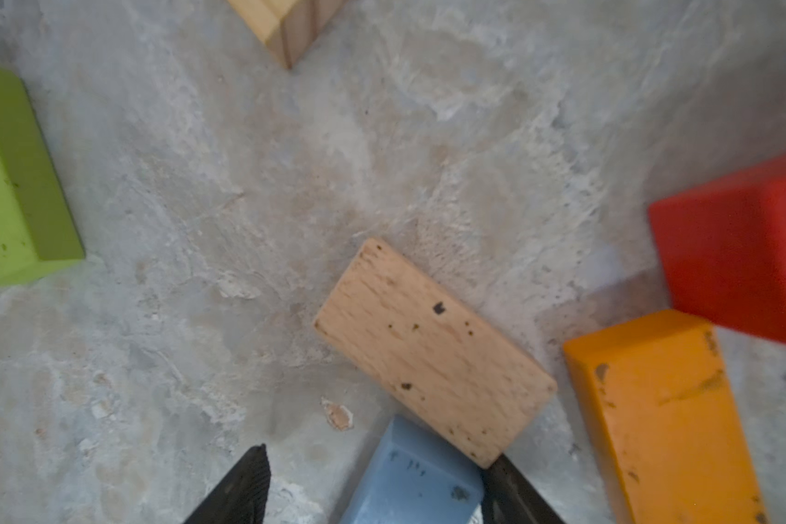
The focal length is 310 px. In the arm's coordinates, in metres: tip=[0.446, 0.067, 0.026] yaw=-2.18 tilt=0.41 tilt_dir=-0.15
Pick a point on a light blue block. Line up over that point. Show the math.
Light blue block: at (409, 491)
Where the gripper would land: (368, 465)
Gap right in the picture ≈ 0.012 m
Gap up in the picture ≈ -0.004 m
Picture right, in the arm's axes = (cos(yaw), sin(yaw)) = (cos(-2.18), sin(-2.18)) = (-0.572, -0.820)
Picture up, in the arm's axes = (-sin(yaw), cos(yaw)) = (0.820, -0.572)
Move = gap right × picture right + gap up × picture up = 0.012 × (-0.572, -0.820) + (-0.004) × (0.820, -0.572) = (-0.010, -0.008) m
Goal = tip + move = (0.446, 0.067) + (-0.010, -0.008) = (0.436, 0.059) m
Length of the move = √((-0.010)² + (-0.008)²) = 0.013 m
Lined up before moving (within 0.02 m)? 0.013 < 0.02, so yes
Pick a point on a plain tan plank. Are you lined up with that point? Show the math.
Plain tan plank: at (429, 348)
Where the gripper would land: (368, 465)
Gap right in the picture ≈ 0.017 m
Gap up in the picture ≈ 0.036 m
Picture right, in the arm's axes = (cos(yaw), sin(yaw)) = (cos(-2.18), sin(-2.18)) = (-0.572, -0.820)
Picture up, in the arm's axes = (-sin(yaw), cos(yaw)) = (0.820, -0.572)
Move = gap right × picture right + gap up × picture up = 0.017 × (-0.572, -0.820) + 0.036 × (0.820, -0.572) = (0.020, -0.035) m
Goal = tip + move = (0.446, 0.067) + (0.020, -0.035) = (0.466, 0.032) m
Length of the move = √(0.020² + (-0.035)²) = 0.040 m
Lined up (within 0.02 m)? 0.040 ≥ 0.02, so no
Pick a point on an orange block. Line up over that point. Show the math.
Orange block: at (663, 420)
Where the gripper would land: (368, 465)
Gap right in the picture ≈ 0.074 m
Gap up in the picture ≈ 0.021 m
Picture right, in the arm's axes = (cos(yaw), sin(yaw)) = (cos(-2.18), sin(-2.18)) = (-0.572, -0.820)
Picture up, in the arm's axes = (-sin(yaw), cos(yaw)) = (0.820, -0.572)
Move = gap right × picture right + gap up × picture up = 0.074 × (-0.572, -0.820) + 0.021 × (0.820, -0.572) = (-0.025, -0.073) m
Goal = tip + move = (0.446, 0.067) + (-0.025, -0.073) = (0.421, -0.006) m
Length of the move = √((-0.025)² + (-0.073)²) = 0.077 m
Lined up before moving (within 0.02 m)? 0.077 ≥ 0.02, so no
